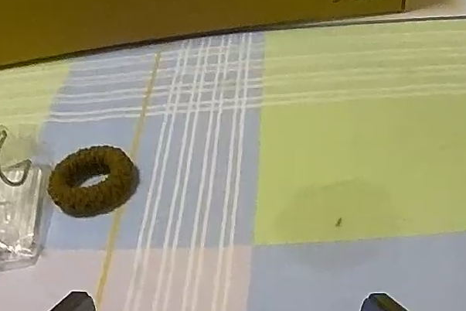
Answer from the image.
Viewed in portrait after a clockwise quarter-turn, does the brown scrunchie lie toward the bottom or top? Top.
For a grab at the centre of this view, which way should the robot correct to get the brown scrunchie, left or right? Left.
